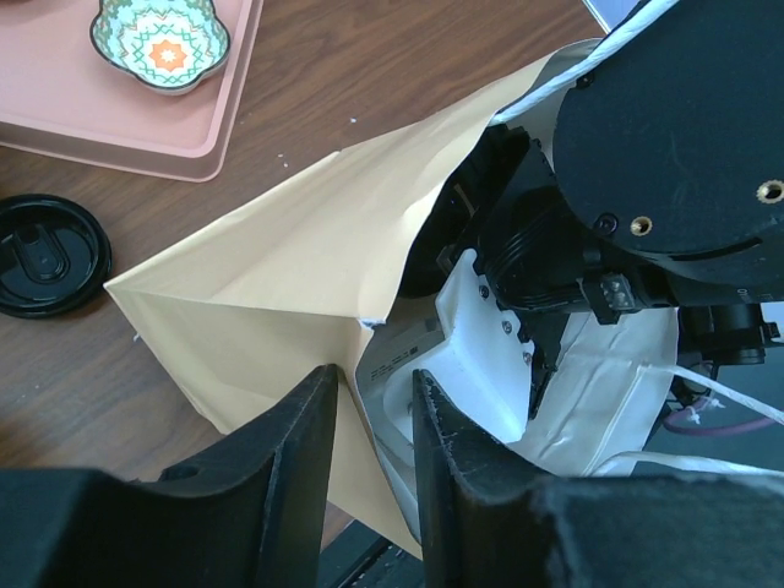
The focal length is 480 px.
**Measure how far the black lid is from the gripper's fingertips.**
approx. 32.5 centimetres

